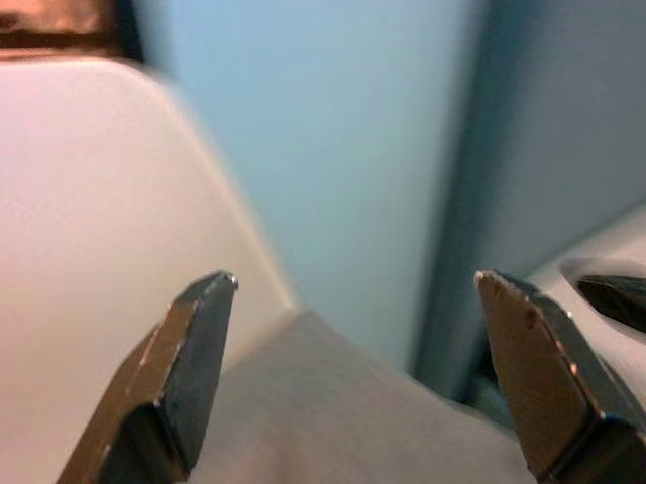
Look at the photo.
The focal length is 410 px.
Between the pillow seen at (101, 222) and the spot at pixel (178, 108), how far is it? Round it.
4 inches
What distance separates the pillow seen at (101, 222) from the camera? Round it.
11 inches
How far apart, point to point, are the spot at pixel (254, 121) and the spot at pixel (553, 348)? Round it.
12 inches
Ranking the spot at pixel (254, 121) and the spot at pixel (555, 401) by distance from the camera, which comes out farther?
the spot at pixel (254, 121)
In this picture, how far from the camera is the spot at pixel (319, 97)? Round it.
15 inches
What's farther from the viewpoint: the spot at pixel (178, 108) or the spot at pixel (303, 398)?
the spot at pixel (303, 398)
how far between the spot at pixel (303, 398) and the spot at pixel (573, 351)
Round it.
12 inches
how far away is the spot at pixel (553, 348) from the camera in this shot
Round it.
3 inches
